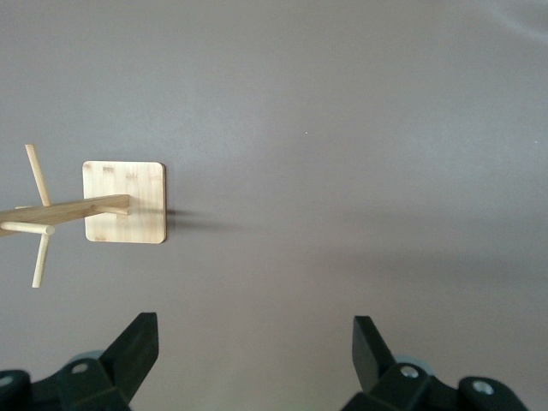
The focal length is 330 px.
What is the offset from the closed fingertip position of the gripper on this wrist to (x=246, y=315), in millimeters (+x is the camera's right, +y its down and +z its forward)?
(-52, 156, 516)

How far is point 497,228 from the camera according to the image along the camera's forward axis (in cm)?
64.3

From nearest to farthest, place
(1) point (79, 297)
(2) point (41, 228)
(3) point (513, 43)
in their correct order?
(2) point (41, 228)
(3) point (513, 43)
(1) point (79, 297)

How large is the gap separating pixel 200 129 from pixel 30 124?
0.34 m

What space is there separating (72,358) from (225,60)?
0.69 meters

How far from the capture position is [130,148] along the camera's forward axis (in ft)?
2.12

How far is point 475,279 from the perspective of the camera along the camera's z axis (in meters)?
0.66

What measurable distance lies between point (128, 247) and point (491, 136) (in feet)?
2.43

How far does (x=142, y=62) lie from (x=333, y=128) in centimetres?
38.4

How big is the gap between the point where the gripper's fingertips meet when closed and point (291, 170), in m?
0.50

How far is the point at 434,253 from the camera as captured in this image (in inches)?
25.66

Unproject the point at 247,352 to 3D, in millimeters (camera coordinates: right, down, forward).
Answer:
(-62, 299, 690)

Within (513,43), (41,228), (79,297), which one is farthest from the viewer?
(79,297)

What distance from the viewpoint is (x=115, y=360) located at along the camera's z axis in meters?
0.12

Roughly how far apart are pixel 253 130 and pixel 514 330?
658 millimetres

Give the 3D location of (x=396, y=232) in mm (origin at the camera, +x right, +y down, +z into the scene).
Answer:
(235, 46, 649)

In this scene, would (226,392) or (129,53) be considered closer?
(129,53)

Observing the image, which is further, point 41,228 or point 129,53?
point 129,53

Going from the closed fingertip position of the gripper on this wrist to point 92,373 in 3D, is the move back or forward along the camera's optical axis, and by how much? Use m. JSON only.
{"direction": "back", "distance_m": 0.061}

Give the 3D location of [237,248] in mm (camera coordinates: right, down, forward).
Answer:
(-78, 79, 664)

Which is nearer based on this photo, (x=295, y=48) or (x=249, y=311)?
(x=295, y=48)

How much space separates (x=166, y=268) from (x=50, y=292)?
25.6 cm

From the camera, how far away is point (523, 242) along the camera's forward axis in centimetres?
64.5

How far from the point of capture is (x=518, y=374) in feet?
2.22

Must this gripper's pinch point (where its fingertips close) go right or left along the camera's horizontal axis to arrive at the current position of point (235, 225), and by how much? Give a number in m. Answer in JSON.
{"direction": "left", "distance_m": 0.070}

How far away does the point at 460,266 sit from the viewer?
0.65 meters

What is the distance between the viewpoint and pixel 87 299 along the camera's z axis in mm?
687
